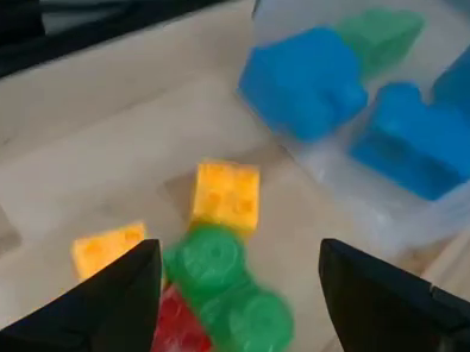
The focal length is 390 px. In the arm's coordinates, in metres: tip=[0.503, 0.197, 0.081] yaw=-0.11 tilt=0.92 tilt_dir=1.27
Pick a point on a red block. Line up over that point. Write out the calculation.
Red block: pixel (181, 346)
Going straight down, the gripper lands at: (201, 303)
Gap right in the picture ≈ -0.007 m
Gap up in the picture ≈ -0.016 m
Picture right, in the arm's axes = (cos(yaw), sin(yaw)) = (cos(-0.11), sin(-0.11)) = (0.994, -0.110)
Picture up, in the arm's axes = (-sin(yaw), cos(yaw)) = (0.110, 0.994)
Move = gap right * picture right + gap up * picture up = -0.007 * (0.994, -0.110) + (-0.016) * (0.110, 0.994) = (-0.009, -0.015) m
Target = tip + move = (0.503, 0.197) + (-0.009, -0.015) = (0.494, 0.182) m
Length of the move = sqrt((-0.009)^2 + (-0.015)^2) = 0.017 m
Already lined up (within 0.02 m)? 0.017 < 0.02, so yes
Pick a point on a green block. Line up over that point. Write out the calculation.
Green block: pixel (242, 312)
Going straight down, the gripper lands at: (201, 303)
Gap right in the picture ≈ 0.015 m
Gap up in the picture ≈ -0.004 m
Picture right, in the arm's axes = (cos(yaw), sin(yaw)) = (cos(-0.11), sin(-0.11)) = (0.994, -0.110)
Picture up, in the arm's axes = (-sin(yaw), cos(yaw)) = (0.110, 0.994)
Move = gap right * picture right + gap up * picture up = 0.015 * (0.994, -0.110) + (-0.004) * (0.110, 0.994) = (0.014, -0.006) m
Target = tip + move = (0.503, 0.197) + (0.014, -0.006) = (0.517, 0.191) m
Length of the move = sqrt(0.014^2 + (-0.006)^2) = 0.015 m
Already lined up (within 0.02 m)? 0.015 < 0.02, so yes
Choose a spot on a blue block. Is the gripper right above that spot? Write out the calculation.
Blue block: pixel (300, 86)
Going straight down, the gripper lands at: (201, 303)
Gap right in the picture ≈ 0.054 m
Gap up in the picture ≈ 0.123 m
Picture right, in the arm's axes = (cos(yaw), sin(yaw)) = (cos(-0.11), sin(-0.11)) = (0.994, -0.110)
Picture up, in the arm's axes = (-sin(yaw), cos(yaw)) = (0.110, 0.994)
Move = gap right * picture right + gap up * picture up = 0.054 * (0.994, -0.110) + 0.123 * (0.110, 0.994) = (0.067, 0.116) m
Target = tip + move = (0.503, 0.197) + (0.067, 0.116) = (0.570, 0.313) m
Length of the move = sqrt(0.067^2 + 0.116^2) = 0.134 m
Lined up (within 0.02 m)? 0.134 >= 0.02, so no
